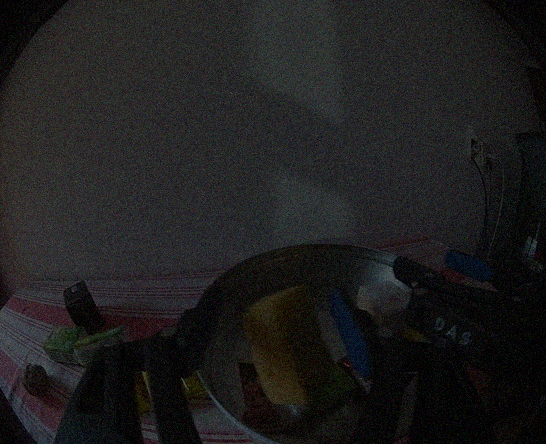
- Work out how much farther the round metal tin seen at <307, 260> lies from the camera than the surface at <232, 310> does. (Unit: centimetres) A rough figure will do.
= 7
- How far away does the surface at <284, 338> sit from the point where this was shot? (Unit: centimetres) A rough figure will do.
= 9
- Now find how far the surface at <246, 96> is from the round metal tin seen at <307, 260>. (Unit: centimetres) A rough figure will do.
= 26
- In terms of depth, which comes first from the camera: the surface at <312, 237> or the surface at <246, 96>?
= surface at <246, 96>
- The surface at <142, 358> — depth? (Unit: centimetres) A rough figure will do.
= 6
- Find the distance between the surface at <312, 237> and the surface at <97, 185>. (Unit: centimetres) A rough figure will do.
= 40
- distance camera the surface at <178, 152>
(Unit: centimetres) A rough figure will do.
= 28
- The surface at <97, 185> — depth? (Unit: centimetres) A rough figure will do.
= 26
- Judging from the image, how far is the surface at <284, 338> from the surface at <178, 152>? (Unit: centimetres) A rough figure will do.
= 29
